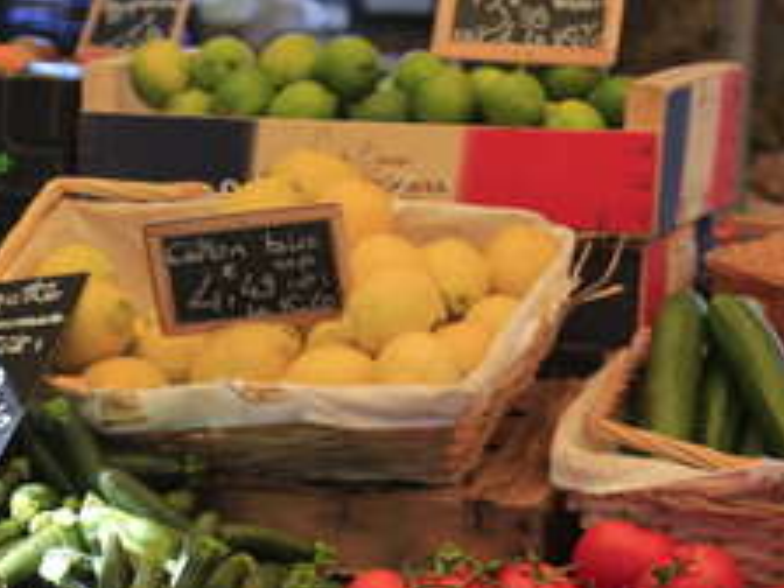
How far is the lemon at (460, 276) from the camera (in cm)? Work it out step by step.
Edge pixels: (432, 239), (468, 310)
True span ≈ 13.4 cm
Apparent span = sqrt((468 - 432)^2 + (310 - 239)^2) = 80 px
Focal length ≈ 2060 px
Depth = focal length * true span / apparent span = 2060 * 13.4 / 80 = 345.1 cm
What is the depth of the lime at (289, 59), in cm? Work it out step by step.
Edge pixels: (258, 59), (317, 59)
True span ≈ 11.9 cm
Apparent span = 317 - 258 = 59 px
Depth = focal length * true span / apparent span = 2060 * 11.9 / 59 = 415.5 cm
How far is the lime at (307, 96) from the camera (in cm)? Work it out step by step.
Edge pixels: (269, 104), (338, 106)
True span ≈ 13.6 cm
Apparent span = sqrt((338 - 269)^2 + (106 - 104)^2) = 69 px
Depth = focal length * true span / apparent span = 2060 * 13.6 / 69 = 406.0 cm
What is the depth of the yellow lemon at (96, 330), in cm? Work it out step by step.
Edge pixels: (109, 280), (76, 372)
True span ≈ 16.2 cm
Apparent span = sqrt((109 - 76)^2 + (372 - 280)^2) = 98 px
Depth = focal length * true span / apparent span = 2060 * 16.2 / 98 = 340.5 cm
